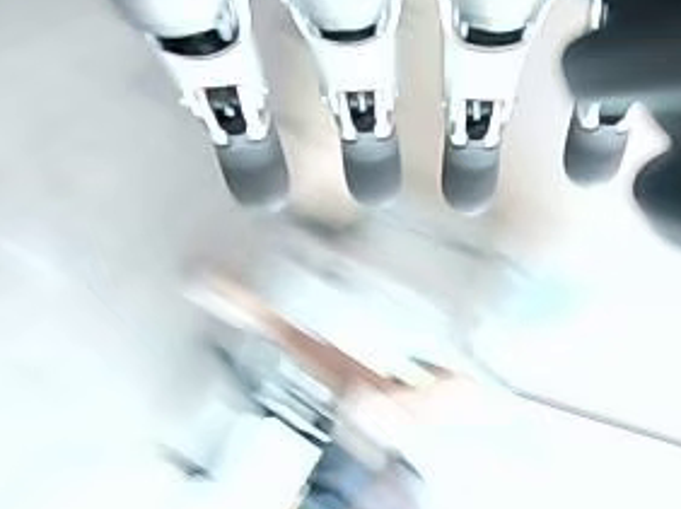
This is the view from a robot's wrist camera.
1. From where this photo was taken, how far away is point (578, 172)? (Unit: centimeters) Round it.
15 centimeters
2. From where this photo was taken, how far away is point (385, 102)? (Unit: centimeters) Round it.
15 centimeters
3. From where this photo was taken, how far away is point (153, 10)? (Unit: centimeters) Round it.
12 centimeters
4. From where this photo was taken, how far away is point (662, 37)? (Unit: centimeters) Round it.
7 centimeters
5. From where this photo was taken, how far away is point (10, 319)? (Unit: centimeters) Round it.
111 centimeters
